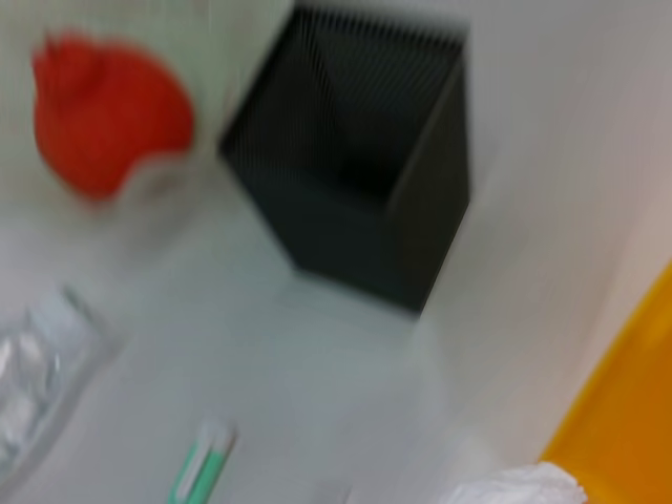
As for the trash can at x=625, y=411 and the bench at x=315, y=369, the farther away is the bench.
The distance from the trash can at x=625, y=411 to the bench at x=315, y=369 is 13.9 cm.
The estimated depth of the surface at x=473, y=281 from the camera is 31.3 cm.
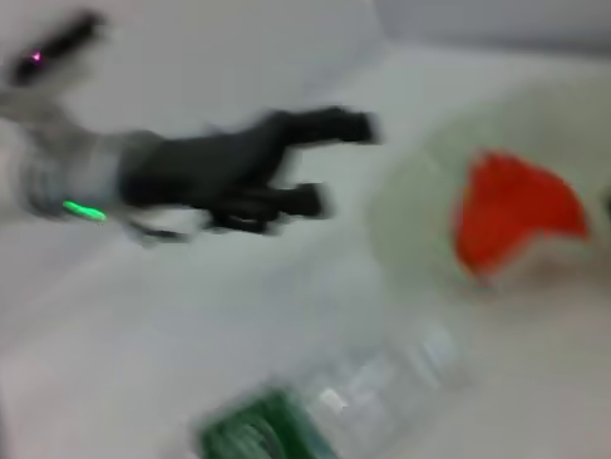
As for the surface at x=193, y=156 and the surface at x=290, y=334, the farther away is the surface at x=290, y=334.
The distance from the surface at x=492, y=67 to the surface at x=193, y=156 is 44.0 cm.
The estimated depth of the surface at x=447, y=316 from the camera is 49.9 cm.
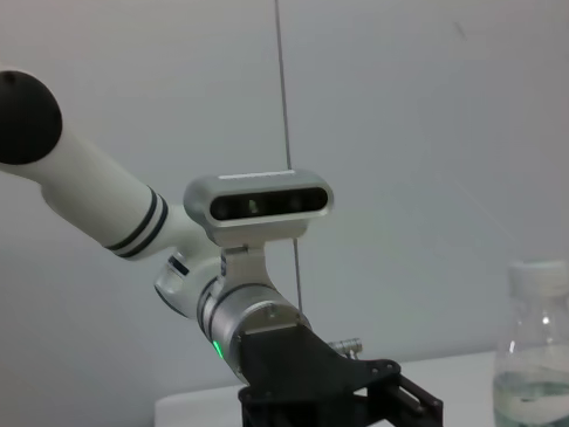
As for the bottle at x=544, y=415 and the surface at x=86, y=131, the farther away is the surface at x=86, y=131.
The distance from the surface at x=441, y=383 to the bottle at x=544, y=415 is 43.3 cm.
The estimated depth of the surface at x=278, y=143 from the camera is 86.7 cm.
